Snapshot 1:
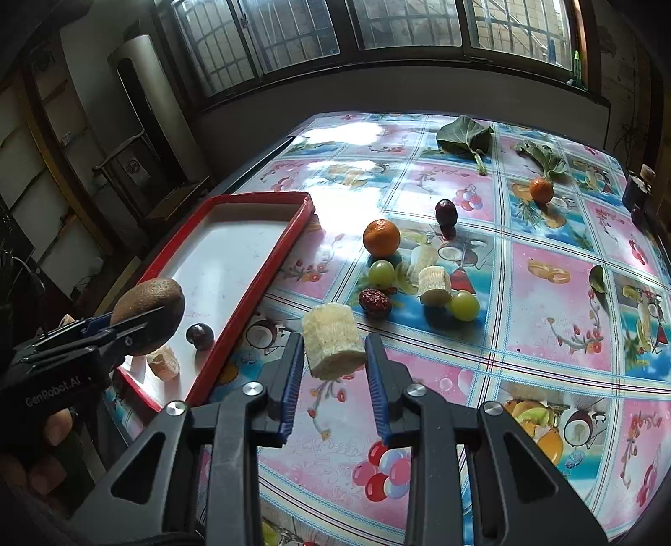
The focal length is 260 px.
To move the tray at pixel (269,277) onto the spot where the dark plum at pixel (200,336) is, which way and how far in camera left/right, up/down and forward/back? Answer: 5.8 centimetres to the left, 5.4 centimetres down, 4.0 centimetres back
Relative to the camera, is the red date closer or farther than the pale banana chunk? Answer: farther
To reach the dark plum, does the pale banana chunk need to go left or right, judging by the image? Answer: left
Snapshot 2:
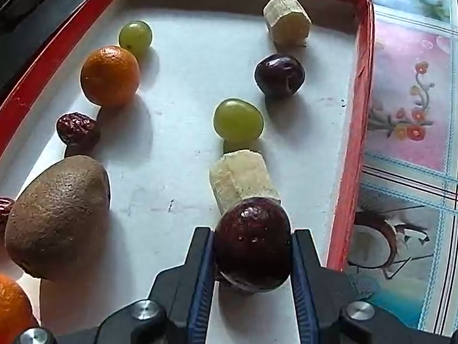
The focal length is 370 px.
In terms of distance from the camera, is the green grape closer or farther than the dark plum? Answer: farther
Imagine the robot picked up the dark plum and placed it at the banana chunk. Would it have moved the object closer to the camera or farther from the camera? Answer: farther
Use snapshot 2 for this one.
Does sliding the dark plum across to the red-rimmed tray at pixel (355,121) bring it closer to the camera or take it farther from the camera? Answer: farther
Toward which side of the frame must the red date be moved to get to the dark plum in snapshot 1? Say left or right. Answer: left
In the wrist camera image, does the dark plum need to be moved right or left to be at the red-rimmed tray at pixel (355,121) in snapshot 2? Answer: right
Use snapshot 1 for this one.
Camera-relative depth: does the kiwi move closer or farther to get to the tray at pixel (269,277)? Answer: farther
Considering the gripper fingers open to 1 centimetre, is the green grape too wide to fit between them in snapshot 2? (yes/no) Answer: yes
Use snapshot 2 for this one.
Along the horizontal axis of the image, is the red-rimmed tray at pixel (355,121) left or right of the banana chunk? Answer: right
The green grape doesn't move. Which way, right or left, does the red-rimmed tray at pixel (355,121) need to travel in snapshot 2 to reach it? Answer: left
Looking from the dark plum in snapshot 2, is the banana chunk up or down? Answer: up
